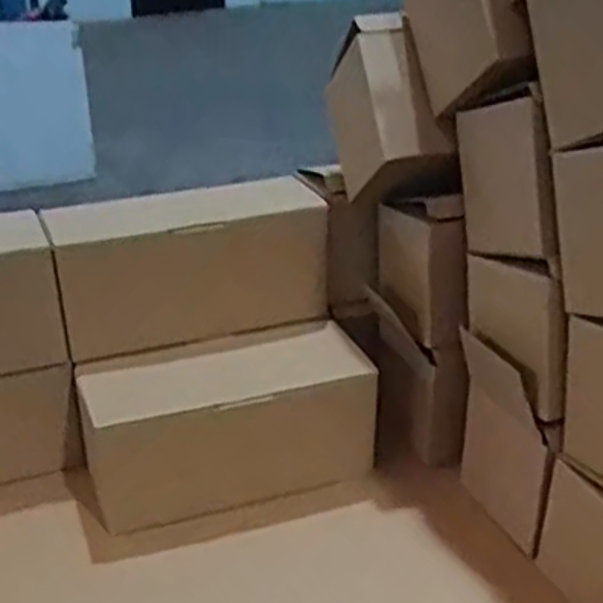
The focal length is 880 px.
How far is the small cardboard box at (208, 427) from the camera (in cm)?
68.1
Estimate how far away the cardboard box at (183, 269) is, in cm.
70.6
